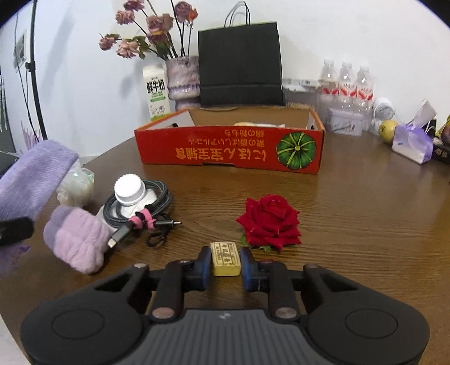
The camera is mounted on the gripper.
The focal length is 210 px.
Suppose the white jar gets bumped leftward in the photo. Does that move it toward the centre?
no
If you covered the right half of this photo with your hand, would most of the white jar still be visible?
yes
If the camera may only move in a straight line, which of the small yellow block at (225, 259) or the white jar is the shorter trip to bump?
the small yellow block
